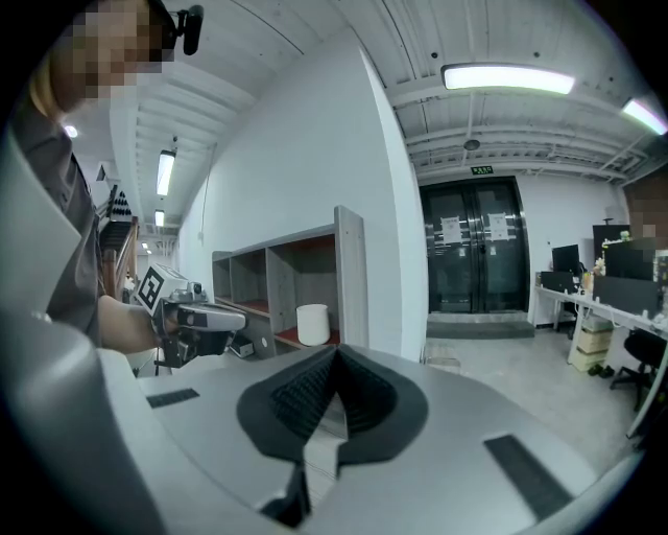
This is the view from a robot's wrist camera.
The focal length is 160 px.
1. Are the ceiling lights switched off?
No, the ceiling lights are on.
2. how far past the point at column 360, row 165 is the point at column 205, row 263, depth-wise
958 mm.
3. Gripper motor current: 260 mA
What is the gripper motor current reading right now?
260 mA
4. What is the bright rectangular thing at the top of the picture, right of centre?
It is a ceiling light.
5. Which is closest to the camera between the spot at column 312, row 324 and the point at column 295, row 297?
The spot at column 312, row 324.
6. Which one is more distant from the lens: the point at column 227, row 295 or the point at column 196, row 277?
The point at column 196, row 277.
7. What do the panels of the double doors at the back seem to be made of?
They seem to be made of dark glass set in black frames.
